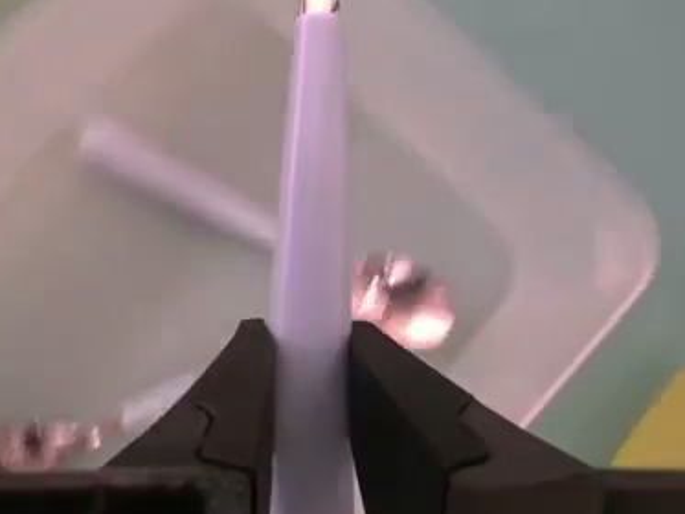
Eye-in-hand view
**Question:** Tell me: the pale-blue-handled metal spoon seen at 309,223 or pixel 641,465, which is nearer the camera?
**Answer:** Looks like the pale-blue-handled metal spoon seen at 309,223.

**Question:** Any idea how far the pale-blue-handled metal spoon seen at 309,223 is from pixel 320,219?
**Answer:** 2 millimeters

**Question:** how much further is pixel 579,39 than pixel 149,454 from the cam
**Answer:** Close to 201 millimeters.

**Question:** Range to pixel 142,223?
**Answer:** 221 millimeters or so.

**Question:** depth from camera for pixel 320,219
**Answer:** I'd say 96 millimeters.

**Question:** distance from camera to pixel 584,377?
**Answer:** 249 millimeters from the camera.

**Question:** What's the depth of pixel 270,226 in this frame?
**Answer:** Somewhere near 230 millimeters.

